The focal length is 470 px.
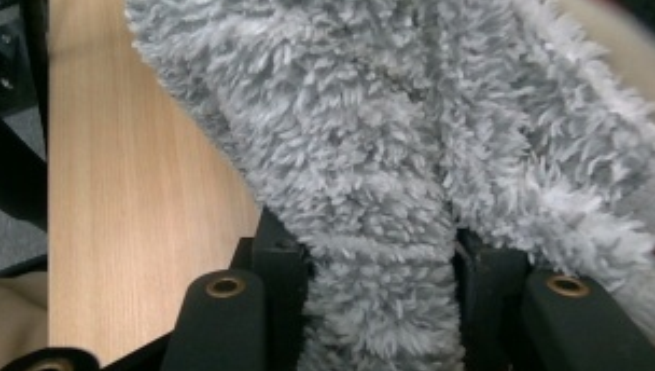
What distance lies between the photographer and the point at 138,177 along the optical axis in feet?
0.821

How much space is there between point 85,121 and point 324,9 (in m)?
0.239

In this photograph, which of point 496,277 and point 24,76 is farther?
point 24,76

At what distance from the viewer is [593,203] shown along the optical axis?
0.265ft

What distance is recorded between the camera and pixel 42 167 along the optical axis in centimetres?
35.0

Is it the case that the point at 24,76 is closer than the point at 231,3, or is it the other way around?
the point at 231,3

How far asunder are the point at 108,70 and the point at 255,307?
0.260m

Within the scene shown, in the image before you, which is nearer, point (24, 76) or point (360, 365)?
point (360, 365)

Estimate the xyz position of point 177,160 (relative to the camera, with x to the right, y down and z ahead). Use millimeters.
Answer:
(-79, -13, 248)

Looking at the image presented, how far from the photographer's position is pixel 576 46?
0.273 ft

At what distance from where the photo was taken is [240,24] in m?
0.080

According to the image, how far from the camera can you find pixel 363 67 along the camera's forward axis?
8.0 cm

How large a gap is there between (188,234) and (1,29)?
1.381 meters

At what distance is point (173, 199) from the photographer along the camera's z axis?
241 mm

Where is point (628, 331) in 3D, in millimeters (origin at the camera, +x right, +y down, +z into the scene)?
(40, 19, 62)

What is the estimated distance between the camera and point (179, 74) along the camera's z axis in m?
0.085

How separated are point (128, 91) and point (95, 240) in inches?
3.46

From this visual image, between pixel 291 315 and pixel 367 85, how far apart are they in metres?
0.042

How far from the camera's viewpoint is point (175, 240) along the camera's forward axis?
9.16 inches

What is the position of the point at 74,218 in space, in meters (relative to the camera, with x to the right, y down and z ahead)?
(-0.136, 0.018, 0.251)

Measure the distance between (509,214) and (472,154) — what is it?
12 mm
